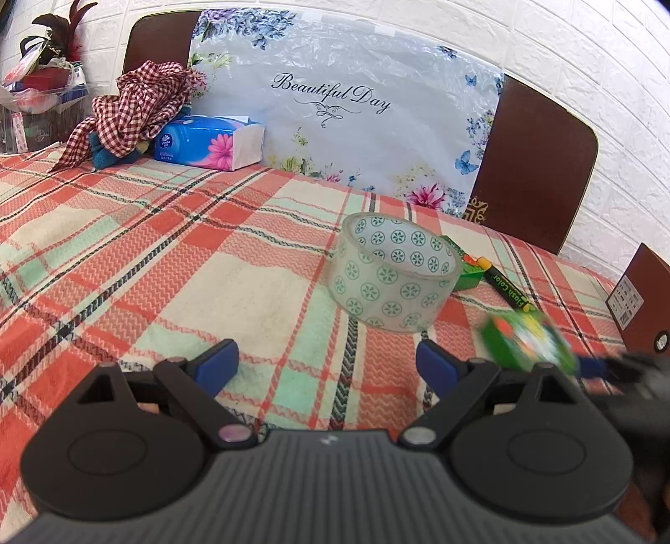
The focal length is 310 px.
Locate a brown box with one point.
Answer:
[641, 301]

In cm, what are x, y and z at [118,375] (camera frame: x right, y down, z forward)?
(-6.2, 3.2, 7.5)

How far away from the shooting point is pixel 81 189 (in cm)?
25.5

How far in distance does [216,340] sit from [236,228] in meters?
0.125

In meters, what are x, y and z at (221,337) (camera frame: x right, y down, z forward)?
(-0.055, 0.035, 0.156)

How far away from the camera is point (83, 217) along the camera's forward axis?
0.213 meters

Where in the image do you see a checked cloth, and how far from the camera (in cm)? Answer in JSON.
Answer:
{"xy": [134, 109], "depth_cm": 29.5}

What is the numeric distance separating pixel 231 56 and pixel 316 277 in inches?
15.09

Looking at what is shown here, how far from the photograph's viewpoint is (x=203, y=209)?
26.9 centimetres

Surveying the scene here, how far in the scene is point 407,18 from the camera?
0.331 meters

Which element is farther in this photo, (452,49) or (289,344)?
(452,49)

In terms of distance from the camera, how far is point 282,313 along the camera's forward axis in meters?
0.183

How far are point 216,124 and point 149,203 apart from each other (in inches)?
6.27

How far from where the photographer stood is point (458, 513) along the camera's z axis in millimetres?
37

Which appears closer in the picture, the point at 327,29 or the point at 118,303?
the point at 118,303

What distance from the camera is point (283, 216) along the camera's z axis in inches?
11.44

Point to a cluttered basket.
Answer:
(38, 96)

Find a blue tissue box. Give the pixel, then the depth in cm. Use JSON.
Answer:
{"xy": [210, 142], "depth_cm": 35.2}

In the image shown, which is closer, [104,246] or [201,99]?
[104,246]

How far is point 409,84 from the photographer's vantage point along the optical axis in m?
0.365

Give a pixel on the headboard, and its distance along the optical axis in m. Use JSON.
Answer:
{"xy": [536, 168], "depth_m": 0.383}

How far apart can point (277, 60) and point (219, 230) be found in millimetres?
296
